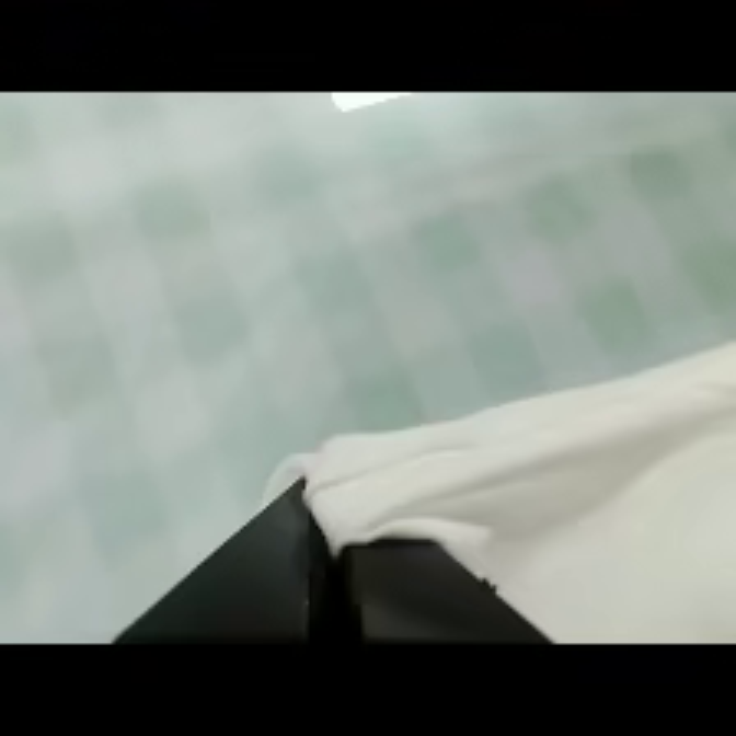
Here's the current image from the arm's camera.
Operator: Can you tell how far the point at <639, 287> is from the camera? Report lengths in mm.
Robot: Somewhere near 477 millimeters.
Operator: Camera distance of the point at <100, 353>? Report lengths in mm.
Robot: The depth is 434 millimeters.
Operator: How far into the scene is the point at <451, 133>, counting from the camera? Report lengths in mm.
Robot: The depth is 504 millimeters.
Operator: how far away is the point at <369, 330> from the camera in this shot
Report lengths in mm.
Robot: Estimated at 455 millimeters.
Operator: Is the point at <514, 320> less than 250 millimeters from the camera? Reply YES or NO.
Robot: NO
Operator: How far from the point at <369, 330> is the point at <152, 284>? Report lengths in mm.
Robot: I'd say 127 millimeters.
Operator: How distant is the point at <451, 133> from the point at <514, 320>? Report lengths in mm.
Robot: Somewhere around 133 millimeters.
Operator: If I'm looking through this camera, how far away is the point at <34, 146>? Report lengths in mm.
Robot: 473 millimeters from the camera.
